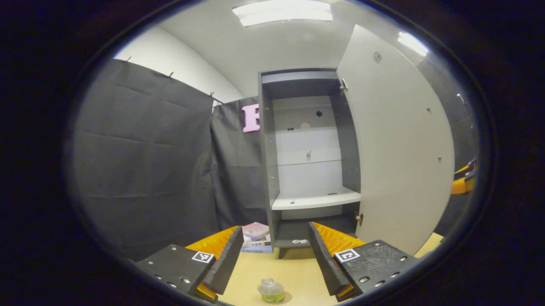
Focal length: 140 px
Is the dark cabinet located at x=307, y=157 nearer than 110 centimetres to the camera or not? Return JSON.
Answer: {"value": true}
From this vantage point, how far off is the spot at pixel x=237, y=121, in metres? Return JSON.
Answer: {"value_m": 1.161}
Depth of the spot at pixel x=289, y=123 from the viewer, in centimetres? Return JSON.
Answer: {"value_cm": 72.8}
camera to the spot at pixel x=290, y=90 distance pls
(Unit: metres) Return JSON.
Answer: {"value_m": 0.640}
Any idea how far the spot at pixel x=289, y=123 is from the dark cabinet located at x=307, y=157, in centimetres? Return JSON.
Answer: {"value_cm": 23.6}
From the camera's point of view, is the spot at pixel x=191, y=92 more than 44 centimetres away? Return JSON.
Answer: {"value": true}
